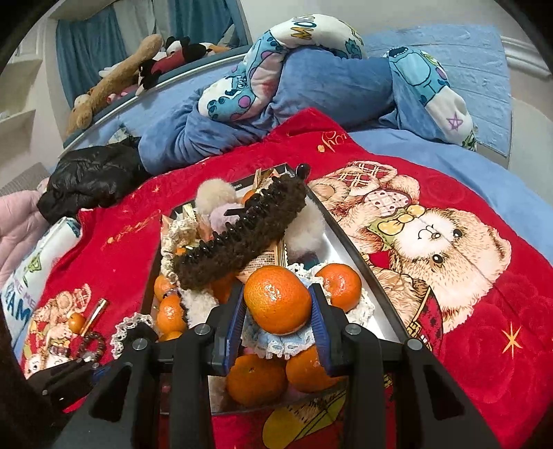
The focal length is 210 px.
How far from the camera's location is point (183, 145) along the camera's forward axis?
62.6cm

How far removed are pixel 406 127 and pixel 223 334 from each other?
1.911 ft

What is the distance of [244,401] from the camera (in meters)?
0.10

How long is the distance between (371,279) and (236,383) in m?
0.12

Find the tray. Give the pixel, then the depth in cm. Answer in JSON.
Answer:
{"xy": [349, 242], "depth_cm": 17.1}

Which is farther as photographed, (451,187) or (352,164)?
(352,164)

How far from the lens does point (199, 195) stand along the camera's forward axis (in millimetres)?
282

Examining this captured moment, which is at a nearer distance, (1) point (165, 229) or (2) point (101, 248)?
(1) point (165, 229)

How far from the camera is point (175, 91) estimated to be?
35.76 inches

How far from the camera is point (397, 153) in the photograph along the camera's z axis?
14.17 inches

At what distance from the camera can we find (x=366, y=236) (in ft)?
0.71

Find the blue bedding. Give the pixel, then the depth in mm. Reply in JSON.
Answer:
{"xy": [328, 83], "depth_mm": 429}

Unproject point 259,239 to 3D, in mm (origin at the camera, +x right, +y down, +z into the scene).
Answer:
(-12, 3, 156)

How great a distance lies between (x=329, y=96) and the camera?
17.74 inches

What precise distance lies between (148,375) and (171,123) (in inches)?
31.00

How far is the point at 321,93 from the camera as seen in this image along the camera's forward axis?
450 mm

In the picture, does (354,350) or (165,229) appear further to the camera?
(165,229)

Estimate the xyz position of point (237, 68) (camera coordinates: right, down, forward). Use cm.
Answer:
(-13.7, -60.2, 59.0)

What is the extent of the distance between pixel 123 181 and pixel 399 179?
83.6 centimetres

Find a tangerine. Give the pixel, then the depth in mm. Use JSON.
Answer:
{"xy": [277, 299], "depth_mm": 98}
